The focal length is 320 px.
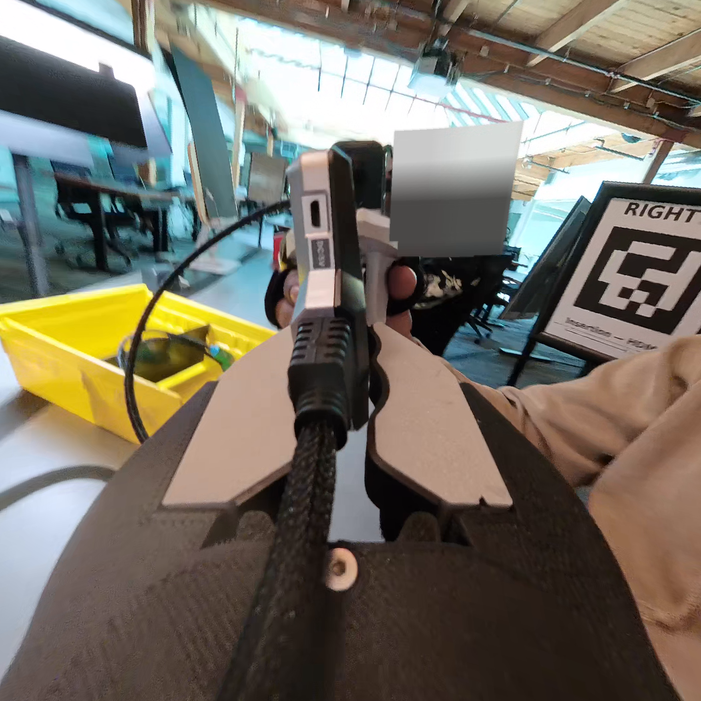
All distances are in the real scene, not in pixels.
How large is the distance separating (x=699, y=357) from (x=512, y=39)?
5.608 m

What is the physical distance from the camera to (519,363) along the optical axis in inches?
36.70

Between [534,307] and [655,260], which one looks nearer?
[655,260]

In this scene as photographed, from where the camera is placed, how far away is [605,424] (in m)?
0.367

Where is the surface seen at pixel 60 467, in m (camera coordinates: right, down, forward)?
(-0.294, 0.118, 0.318)

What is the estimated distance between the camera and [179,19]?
4.629 meters

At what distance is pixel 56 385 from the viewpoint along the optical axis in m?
0.368

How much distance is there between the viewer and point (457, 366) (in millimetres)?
2800

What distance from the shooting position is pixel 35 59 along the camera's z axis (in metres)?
0.307

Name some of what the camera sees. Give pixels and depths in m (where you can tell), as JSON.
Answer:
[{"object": "thick braided cable", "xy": [310, 484]}, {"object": "yellow bin", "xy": [60, 339]}, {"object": "black HDMI plug", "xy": [318, 363], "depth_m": 0.075}]

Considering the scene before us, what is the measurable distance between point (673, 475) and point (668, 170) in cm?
696.1

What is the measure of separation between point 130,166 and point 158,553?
17.444 feet

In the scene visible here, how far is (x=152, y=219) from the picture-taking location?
145.72 inches

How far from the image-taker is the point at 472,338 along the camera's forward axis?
3.597m

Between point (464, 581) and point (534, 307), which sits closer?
point (464, 581)

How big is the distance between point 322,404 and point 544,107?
607.0 cm

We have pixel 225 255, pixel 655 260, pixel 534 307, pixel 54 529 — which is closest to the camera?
pixel 54 529

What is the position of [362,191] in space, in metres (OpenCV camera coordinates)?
(0.009, -0.126, 0.256)
